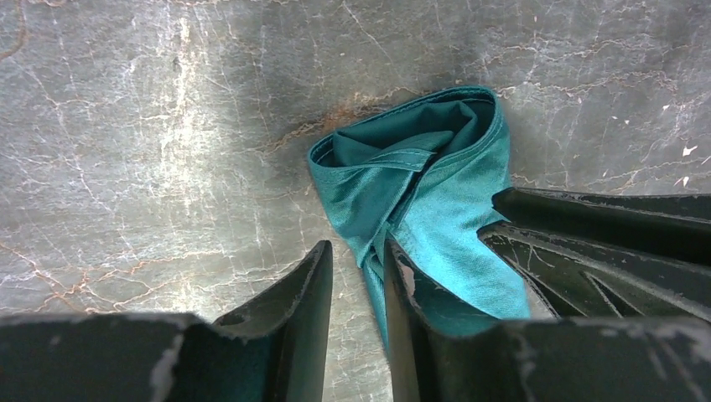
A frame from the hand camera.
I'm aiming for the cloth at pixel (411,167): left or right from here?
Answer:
Right.
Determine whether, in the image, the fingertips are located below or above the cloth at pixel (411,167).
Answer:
Below.
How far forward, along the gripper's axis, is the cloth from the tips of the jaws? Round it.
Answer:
Roughly 2 centimetres.
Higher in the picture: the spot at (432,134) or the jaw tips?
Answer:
The spot at (432,134).
